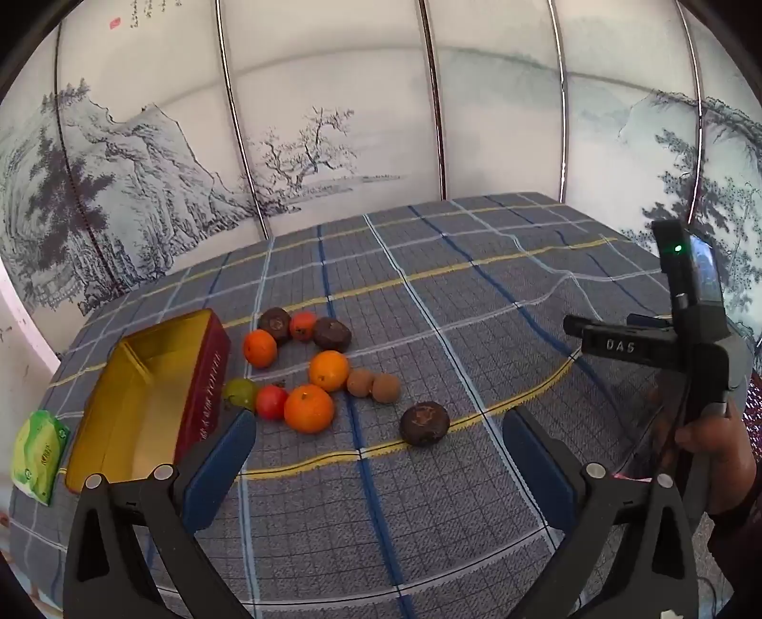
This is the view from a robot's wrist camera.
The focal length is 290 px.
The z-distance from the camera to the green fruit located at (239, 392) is 230 mm.
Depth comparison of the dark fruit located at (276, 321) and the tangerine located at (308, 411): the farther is the dark fruit.
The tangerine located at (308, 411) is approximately 39 mm in width.
